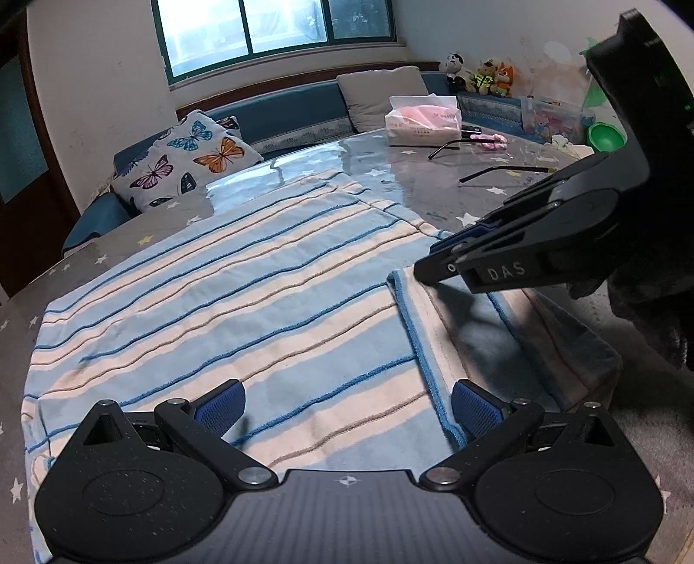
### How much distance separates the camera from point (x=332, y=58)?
201.0 cm

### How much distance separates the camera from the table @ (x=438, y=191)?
33.4 cm

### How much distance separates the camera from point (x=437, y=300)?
19.8 cm

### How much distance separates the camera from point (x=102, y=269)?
33.1 cm

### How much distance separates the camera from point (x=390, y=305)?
20.7 cm

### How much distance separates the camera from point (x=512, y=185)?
33.4 cm

